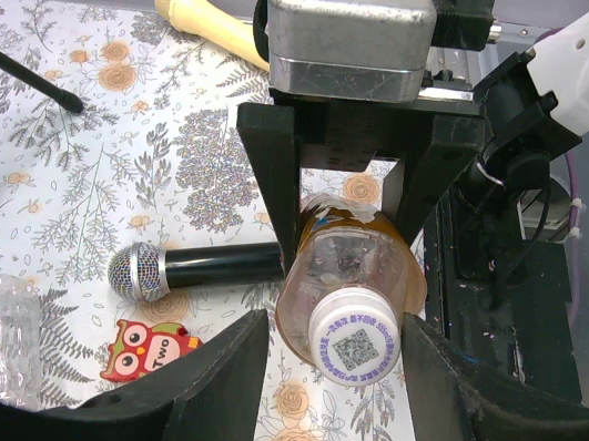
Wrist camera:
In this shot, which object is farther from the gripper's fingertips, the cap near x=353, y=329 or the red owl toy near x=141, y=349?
the red owl toy

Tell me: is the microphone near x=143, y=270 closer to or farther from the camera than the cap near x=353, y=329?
farther

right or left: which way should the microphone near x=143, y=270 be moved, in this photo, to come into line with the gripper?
right

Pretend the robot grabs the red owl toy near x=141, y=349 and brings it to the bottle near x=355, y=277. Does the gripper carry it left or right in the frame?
right

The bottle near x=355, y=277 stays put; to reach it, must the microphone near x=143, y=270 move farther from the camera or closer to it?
closer

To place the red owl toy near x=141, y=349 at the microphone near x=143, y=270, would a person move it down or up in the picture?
up

